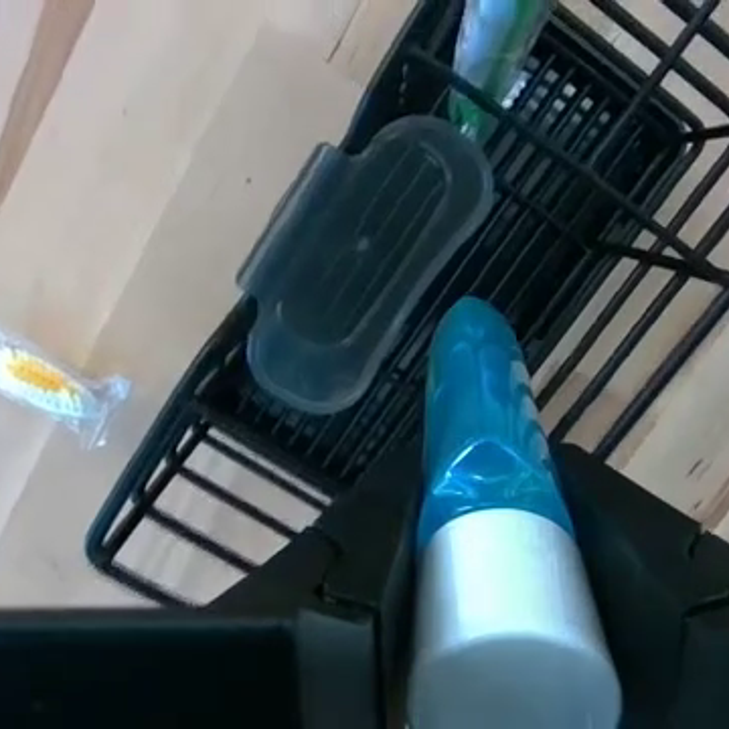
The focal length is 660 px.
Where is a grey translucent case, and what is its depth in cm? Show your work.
Pixel: (361, 264)
Endpoints: (261, 387), (444, 120)
Size in pixels = sqrt((444 - 261)^2 + (387 - 120)^2) = 324 px
Actual size ≈ 6.0 cm
Distance = focal length * actual size / size in pixels = 660 * 6.0 / 324 = 12.2 cm
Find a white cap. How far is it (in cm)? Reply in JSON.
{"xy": [513, 626], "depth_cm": 6.7}
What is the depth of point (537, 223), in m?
0.202
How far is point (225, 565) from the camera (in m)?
0.240
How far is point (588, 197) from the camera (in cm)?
20.0
